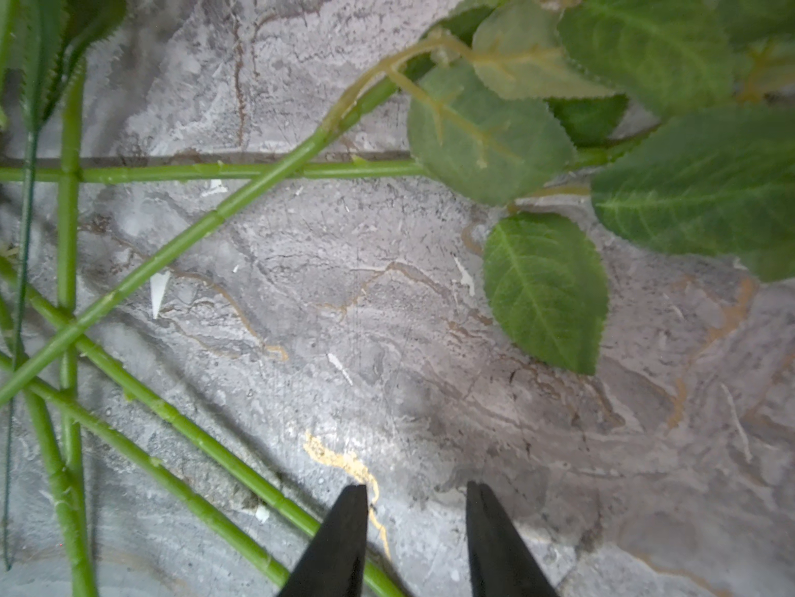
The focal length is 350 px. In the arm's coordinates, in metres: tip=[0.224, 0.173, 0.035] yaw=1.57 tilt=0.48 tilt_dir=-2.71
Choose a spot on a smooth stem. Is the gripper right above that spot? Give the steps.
Smooth stem: pixel (66, 497)
Going straight down, the gripper lands at: (439, 454)
Error right in the image ≈ -0.152 m
Error up in the image ≈ -0.025 m
Image right, in the arm's axes = (cos(yaw), sin(yaw)) = (cos(1.57), sin(1.57)) = (0.001, 1.000)
Image up, in the arm's axes = (-sin(yaw), cos(yaw)) = (-1.000, 0.001)
Move = error right × image right + error up × image up = -0.152 × (0.001, 1.000) + (-0.025) × (-1.000, 0.001) = (0.025, -0.152) m
Target = tip + move = (0.224, 0.173) + (0.025, -0.152) = (0.249, 0.021) m
Length of the move = √(0.025² + (-0.152)²) = 0.154 m
Lined up (within 0.02 m)? 0.154 ≥ 0.02, so no
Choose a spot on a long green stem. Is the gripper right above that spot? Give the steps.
Long green stem: pixel (379, 583)
Going straight down, the gripper lands at: (439, 454)
Error right in the image ≈ -0.021 m
Error up in the image ≈ -0.044 m
Image right, in the arm's axes = (cos(yaw), sin(yaw)) = (cos(1.57), sin(1.57)) = (0.001, 1.000)
Image up, in the arm's axes = (-sin(yaw), cos(yaw)) = (-1.000, 0.001)
Move = error right × image right + error up × image up = -0.021 × (0.001, 1.000) + (-0.044) × (-1.000, 0.001) = (0.044, -0.021) m
Target = tip + move = (0.224, 0.173) + (0.044, -0.021) = (0.268, 0.152) m
Length of the move = √(0.044² + (-0.021)²) = 0.049 m
Lined up (within 0.02 m)? 0.049 ≥ 0.02, so no
